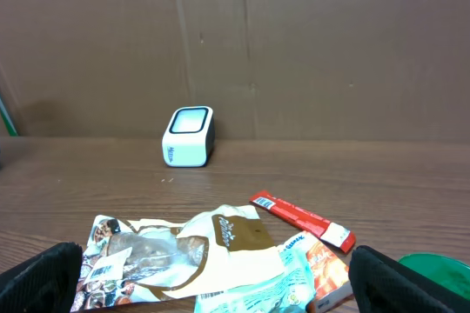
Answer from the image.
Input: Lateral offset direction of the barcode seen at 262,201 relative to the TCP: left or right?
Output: Pretty sure it's right.
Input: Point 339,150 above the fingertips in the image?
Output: Yes.
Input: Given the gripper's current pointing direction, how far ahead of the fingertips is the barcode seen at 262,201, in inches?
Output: Approximately 11 in.
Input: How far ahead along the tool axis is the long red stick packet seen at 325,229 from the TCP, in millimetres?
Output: Roughly 204 mm.
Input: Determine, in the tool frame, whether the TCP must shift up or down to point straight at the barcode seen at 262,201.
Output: In the gripper frame, pointing straight at the barcode seen at 262,201 requires the gripper to move down.
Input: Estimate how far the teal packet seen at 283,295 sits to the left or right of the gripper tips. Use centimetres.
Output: Around 6 cm to the right.
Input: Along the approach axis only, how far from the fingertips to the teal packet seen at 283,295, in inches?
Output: Something like 4 in.
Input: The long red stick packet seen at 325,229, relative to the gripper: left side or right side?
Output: Right, as far as I can tell.
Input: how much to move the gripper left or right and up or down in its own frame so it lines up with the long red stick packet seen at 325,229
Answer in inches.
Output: Shift 5 in to the right and 6 in down.
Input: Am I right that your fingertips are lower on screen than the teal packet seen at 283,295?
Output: No.
